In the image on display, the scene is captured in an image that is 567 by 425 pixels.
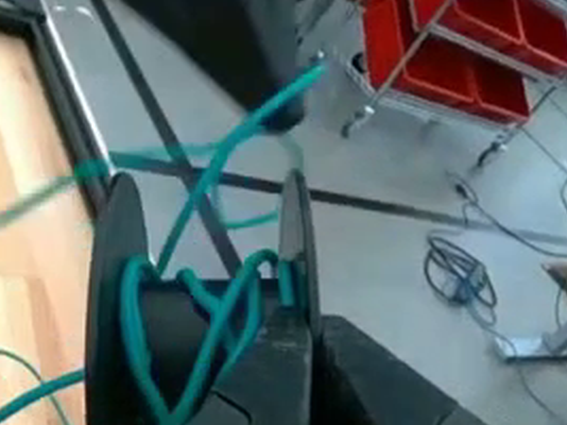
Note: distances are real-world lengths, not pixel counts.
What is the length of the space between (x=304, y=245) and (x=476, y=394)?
2171mm

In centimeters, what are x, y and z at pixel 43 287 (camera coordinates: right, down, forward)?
(-15.9, 5.0, 44.2)

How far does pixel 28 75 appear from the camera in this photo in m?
0.62

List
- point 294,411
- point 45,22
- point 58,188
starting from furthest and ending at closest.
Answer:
point 45,22, point 58,188, point 294,411

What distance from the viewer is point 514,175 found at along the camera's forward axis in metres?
4.06

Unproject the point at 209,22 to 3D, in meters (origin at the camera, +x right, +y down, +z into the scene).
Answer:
(-0.022, -0.055, 0.199)

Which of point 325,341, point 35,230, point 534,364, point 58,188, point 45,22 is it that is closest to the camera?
point 325,341

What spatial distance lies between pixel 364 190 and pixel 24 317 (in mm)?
2422

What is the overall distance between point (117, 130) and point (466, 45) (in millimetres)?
1766

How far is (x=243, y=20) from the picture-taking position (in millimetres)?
195

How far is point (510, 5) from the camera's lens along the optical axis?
3.19m

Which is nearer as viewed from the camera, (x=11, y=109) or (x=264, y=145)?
(x=11, y=109)

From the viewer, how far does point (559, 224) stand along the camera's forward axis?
12.576 ft

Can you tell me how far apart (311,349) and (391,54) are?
309.2cm

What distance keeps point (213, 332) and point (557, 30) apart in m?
3.73

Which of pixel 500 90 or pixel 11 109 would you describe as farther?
pixel 500 90

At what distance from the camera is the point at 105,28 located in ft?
8.47

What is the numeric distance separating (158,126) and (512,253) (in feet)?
5.80

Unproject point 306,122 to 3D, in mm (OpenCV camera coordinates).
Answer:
(95, -388, 2976)

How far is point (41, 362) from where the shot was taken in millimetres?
398

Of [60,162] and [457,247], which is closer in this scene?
[60,162]

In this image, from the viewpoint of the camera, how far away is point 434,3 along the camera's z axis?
291.3cm

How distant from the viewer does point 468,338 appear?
235.4 centimetres
